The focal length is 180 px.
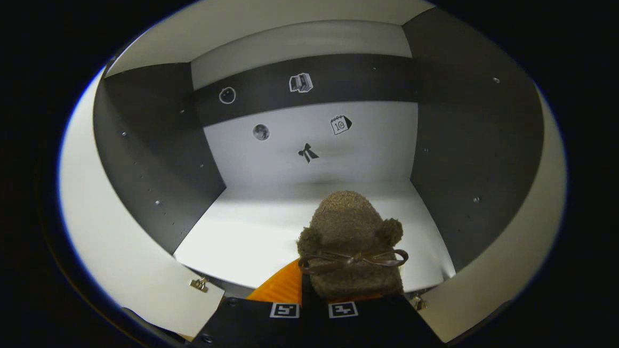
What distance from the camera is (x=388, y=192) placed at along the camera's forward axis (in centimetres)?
35.3

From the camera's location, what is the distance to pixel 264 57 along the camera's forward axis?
0.887 ft

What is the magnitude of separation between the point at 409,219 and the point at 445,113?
0.221m

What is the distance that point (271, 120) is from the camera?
35.3 centimetres

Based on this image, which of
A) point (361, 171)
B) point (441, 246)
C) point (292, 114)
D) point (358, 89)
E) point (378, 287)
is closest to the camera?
point (378, 287)

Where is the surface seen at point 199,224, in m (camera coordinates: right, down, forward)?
(-0.260, 0.129, 0.323)

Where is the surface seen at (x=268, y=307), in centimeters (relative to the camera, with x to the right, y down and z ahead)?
(-2.1, 7.4, 5.7)

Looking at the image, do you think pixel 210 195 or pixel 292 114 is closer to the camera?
pixel 292 114

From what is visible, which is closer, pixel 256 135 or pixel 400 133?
pixel 400 133

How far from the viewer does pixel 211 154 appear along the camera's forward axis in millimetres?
411

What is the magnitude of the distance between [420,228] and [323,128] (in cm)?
29.7

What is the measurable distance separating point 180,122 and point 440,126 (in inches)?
20.24

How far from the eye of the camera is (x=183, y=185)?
301 mm

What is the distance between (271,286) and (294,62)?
389 millimetres

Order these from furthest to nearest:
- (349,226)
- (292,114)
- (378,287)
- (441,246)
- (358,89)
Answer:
(292,114) > (358,89) > (441,246) > (349,226) > (378,287)

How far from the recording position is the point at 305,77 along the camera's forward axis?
11.53 inches

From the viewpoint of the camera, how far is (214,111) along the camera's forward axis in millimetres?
343

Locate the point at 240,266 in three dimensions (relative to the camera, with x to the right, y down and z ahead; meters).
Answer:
(-0.114, 0.169, 0.222)

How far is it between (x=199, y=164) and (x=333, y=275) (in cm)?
40.8

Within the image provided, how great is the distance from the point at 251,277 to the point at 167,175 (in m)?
0.273

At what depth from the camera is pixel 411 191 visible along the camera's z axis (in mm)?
339

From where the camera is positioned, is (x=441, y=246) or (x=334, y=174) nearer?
(x=441, y=246)

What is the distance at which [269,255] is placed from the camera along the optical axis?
24.3 cm
